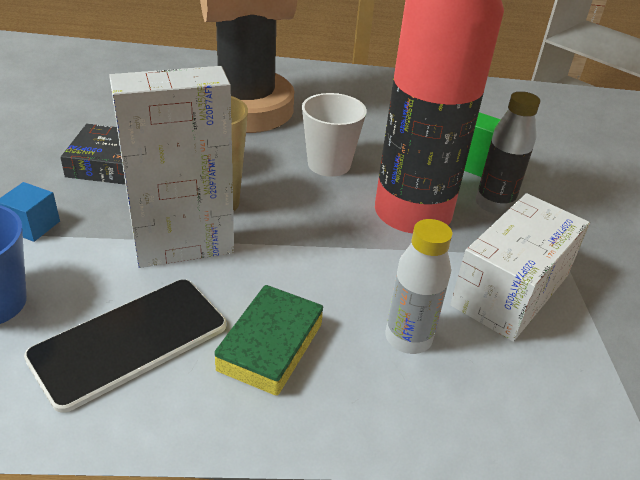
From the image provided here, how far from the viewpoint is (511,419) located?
1.720ft

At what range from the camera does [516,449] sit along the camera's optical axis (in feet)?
1.65

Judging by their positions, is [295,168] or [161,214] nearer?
[161,214]

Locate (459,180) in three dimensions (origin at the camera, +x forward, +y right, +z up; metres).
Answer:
(0.679, 0.145, 0.062)

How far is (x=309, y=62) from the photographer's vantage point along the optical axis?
1011 mm

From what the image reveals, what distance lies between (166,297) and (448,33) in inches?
13.40

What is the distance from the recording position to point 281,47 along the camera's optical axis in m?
3.10

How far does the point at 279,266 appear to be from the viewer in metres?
0.65

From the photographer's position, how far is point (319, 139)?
0.74m

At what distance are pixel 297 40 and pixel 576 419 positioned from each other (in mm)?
2892

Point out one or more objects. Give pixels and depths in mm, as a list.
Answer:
- cup [332,138]: 731 mm
- bottle [420,288]: 521 mm

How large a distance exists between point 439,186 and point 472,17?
174 millimetres

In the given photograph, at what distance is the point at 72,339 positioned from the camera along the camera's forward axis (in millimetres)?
546

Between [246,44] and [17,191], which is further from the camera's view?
[246,44]

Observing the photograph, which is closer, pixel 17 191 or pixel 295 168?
pixel 17 191

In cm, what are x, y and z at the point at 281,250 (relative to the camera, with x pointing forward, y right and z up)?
(66.5, -3.9, -1.1)

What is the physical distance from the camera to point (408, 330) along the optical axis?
0.55 m

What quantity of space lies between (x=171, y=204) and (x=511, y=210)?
320mm
